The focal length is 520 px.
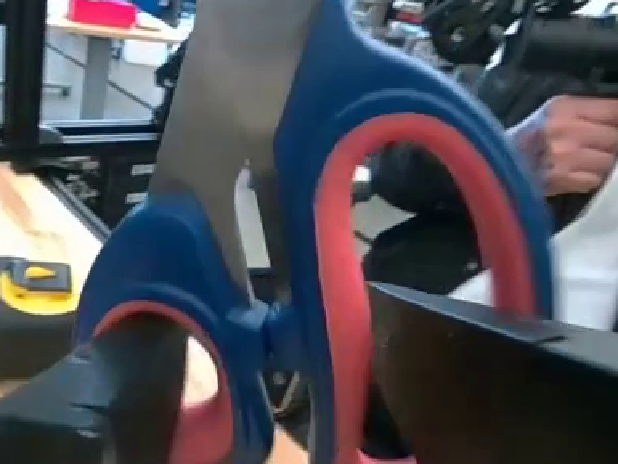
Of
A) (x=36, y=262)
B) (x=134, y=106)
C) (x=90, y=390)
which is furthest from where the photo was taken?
(x=134, y=106)

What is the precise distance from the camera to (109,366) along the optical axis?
0.065 metres

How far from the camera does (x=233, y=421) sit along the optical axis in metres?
0.092

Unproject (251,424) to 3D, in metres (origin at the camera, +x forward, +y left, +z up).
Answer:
(0.092, 0.010, -0.034)

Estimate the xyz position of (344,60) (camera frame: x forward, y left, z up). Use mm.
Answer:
(85, -6, 28)

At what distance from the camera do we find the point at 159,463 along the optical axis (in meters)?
0.079

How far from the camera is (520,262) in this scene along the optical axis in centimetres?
8.6

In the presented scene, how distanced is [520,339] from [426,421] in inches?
1.10

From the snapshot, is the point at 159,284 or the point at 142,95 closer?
the point at 159,284

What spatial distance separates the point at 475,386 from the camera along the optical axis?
7.4 cm

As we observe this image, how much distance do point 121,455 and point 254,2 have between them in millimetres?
74

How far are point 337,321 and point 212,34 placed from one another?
55mm

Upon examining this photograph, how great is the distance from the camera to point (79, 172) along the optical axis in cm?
60.7

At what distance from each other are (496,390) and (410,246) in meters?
0.670

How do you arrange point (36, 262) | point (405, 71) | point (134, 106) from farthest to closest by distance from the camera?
point (134, 106)
point (36, 262)
point (405, 71)

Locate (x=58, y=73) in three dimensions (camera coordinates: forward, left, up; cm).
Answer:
(298.3, 153.4, 97.7)

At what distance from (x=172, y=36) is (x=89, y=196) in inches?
65.74

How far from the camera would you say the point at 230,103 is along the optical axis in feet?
0.305

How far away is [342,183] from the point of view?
89mm

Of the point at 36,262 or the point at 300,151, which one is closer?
the point at 300,151

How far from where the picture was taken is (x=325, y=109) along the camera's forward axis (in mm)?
87

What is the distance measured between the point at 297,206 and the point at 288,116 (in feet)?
0.052
